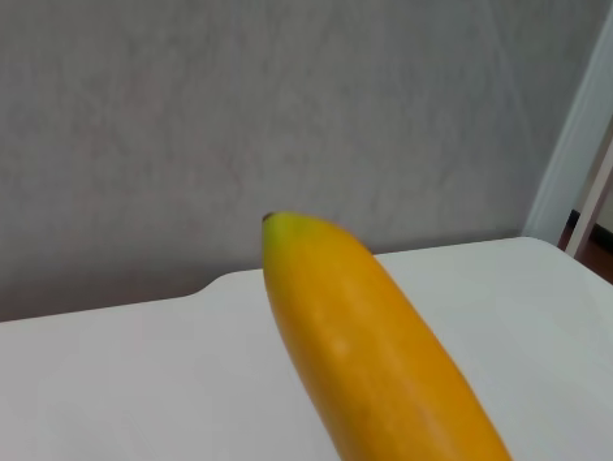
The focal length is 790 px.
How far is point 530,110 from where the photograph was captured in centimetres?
72.2

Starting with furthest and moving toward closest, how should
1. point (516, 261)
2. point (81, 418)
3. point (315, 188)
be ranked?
point (516, 261), point (315, 188), point (81, 418)

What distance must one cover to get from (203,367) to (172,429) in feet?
0.206

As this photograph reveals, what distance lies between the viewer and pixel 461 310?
66.3 cm

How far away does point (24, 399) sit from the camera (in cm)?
48.1

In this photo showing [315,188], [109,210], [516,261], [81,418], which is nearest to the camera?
[81,418]

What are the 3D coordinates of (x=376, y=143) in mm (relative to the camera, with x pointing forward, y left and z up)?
(663, -59, 73)

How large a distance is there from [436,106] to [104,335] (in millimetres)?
328

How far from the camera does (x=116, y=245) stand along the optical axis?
603 millimetres

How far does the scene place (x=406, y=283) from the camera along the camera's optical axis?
68.1 centimetres

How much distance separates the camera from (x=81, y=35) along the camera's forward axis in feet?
1.633

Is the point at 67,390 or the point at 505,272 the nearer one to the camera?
the point at 67,390

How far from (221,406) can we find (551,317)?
312mm

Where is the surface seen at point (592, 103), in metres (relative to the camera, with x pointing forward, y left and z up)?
(0.738, -0.261, 0.116)

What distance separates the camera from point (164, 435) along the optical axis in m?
0.480

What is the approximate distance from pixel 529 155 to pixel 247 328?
0.336 m

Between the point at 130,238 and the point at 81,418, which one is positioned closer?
the point at 81,418

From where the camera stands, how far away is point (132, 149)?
0.562 m

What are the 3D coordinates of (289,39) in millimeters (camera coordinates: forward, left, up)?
(568, 12, 138)

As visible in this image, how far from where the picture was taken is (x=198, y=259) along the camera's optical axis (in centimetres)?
65.1

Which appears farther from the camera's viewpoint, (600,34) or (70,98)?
(600,34)

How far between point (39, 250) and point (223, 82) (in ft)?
0.595

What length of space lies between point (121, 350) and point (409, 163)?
11.79 inches
